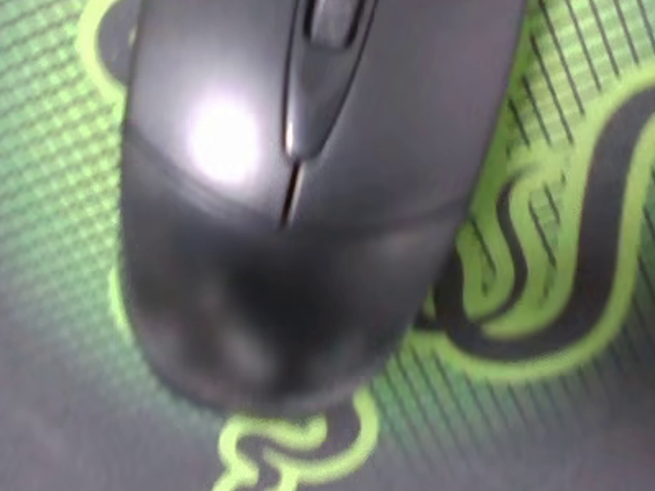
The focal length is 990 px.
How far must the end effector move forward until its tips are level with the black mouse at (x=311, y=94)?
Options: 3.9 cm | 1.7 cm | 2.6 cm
3.9 cm
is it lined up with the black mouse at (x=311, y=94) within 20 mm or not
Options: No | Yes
No
